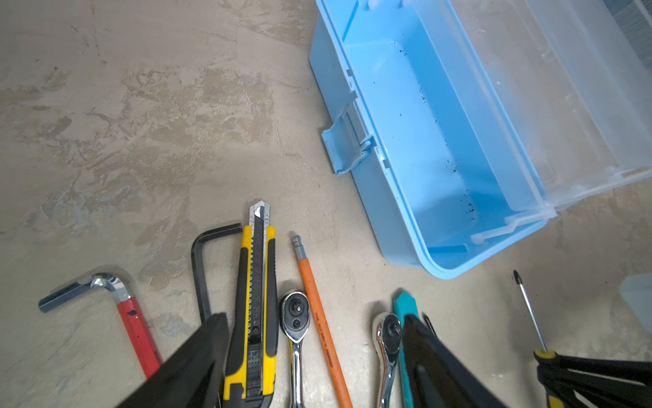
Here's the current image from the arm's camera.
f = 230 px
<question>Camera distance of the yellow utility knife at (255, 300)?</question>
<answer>around 0.191 metres</answer>
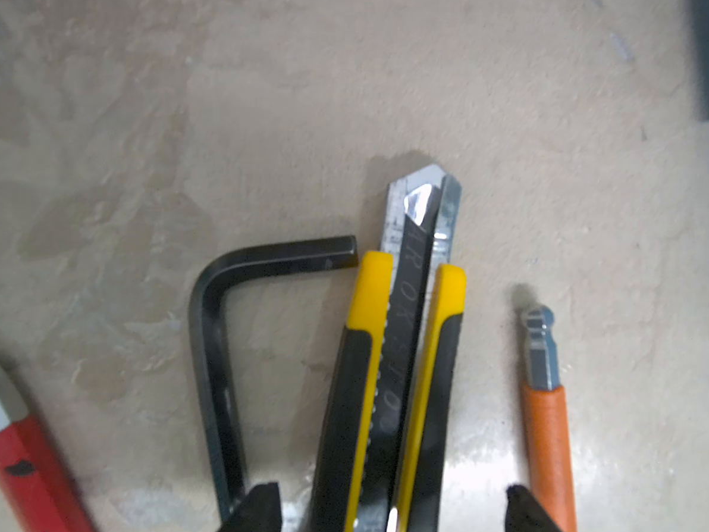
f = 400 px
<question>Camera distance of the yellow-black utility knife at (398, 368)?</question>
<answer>around 0.102 metres</answer>
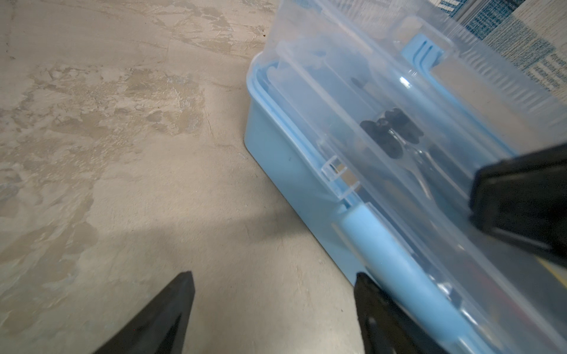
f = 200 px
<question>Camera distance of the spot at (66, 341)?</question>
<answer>around 0.109 metres</answer>
